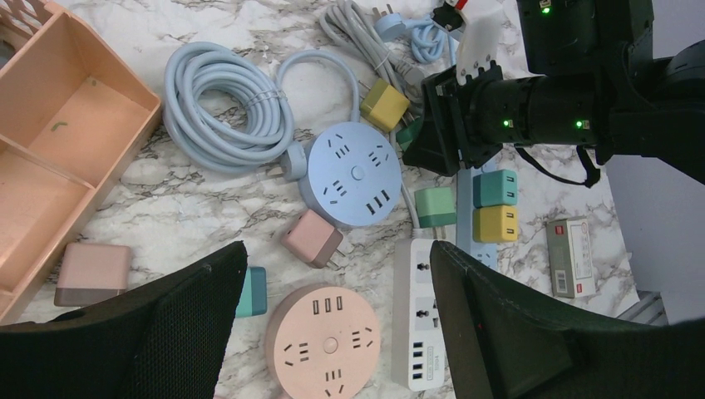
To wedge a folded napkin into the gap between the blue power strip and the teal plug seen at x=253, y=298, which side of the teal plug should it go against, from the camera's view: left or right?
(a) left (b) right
(b) right
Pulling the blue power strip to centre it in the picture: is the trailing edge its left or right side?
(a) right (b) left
(a) right
